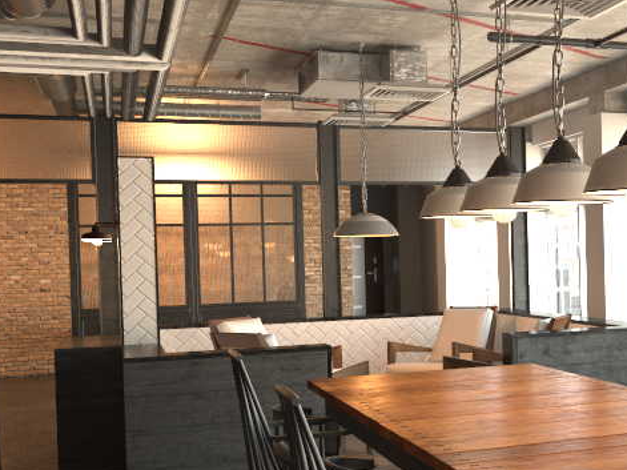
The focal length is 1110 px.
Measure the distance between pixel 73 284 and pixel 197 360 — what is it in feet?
17.4

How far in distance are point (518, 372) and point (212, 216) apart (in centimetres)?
739

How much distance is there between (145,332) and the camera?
27.6 feet

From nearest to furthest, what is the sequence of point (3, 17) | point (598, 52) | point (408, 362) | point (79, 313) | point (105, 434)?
point (3, 17)
point (105, 434)
point (598, 52)
point (408, 362)
point (79, 313)

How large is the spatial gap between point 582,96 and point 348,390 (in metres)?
6.29

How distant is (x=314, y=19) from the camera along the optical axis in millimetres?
8469

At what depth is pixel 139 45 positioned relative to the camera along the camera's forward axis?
755 cm

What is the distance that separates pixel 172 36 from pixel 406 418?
370cm

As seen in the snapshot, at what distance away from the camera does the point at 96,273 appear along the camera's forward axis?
12409 mm

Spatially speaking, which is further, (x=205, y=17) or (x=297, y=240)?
(x=297, y=240)

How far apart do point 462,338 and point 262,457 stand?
19.3 ft

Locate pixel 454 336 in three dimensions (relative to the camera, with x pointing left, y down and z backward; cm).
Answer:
(-124, 92, -1028)

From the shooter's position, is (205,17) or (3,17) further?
(205,17)

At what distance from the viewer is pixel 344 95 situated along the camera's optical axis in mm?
10593

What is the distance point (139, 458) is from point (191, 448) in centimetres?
28

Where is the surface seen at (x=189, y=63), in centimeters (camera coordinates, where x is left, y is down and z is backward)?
(98, -148, -1055)

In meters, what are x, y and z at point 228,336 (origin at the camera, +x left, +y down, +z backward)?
(0.53, 0.69, -8.06)

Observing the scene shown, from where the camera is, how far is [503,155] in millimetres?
4502

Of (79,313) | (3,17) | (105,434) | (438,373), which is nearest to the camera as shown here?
(438,373)

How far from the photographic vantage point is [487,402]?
4436mm

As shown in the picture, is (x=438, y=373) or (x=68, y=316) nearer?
(x=438, y=373)

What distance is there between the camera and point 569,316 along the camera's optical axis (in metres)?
8.45

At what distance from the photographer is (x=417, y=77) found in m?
9.33
